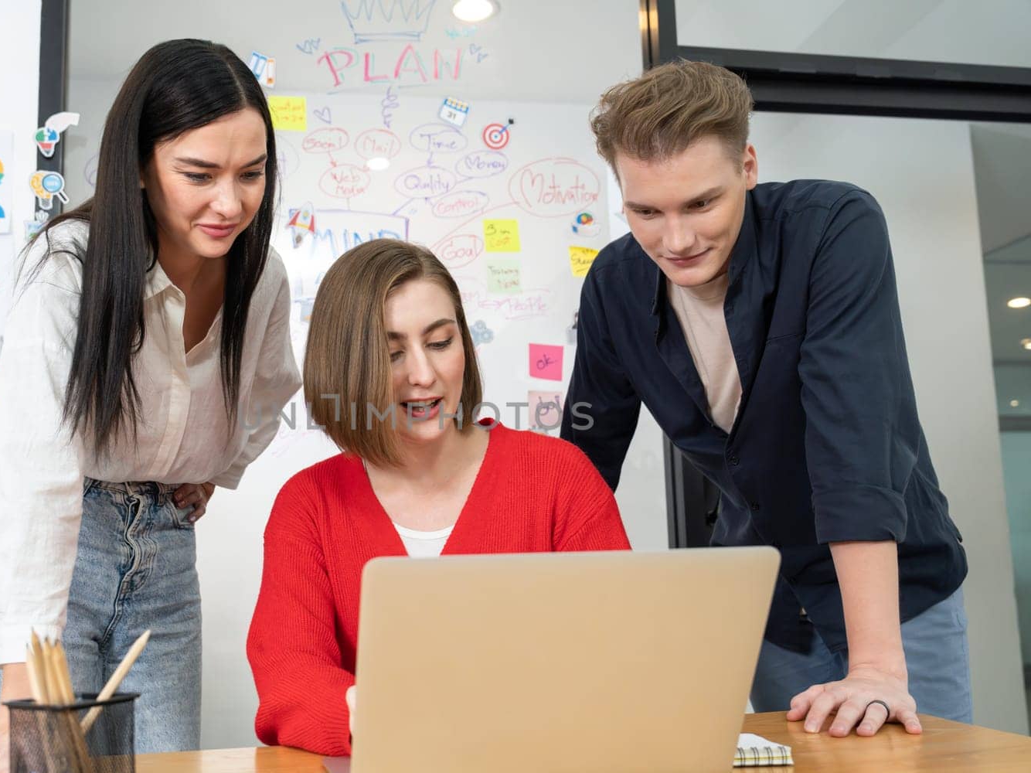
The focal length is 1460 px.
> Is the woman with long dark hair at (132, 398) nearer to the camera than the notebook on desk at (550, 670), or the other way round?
the notebook on desk
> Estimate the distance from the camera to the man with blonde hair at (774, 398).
approximately 5 feet
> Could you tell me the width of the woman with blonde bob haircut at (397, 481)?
approximately 1 foot
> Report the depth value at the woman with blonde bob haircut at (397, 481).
approximately 5 feet
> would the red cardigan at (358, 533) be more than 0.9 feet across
yes
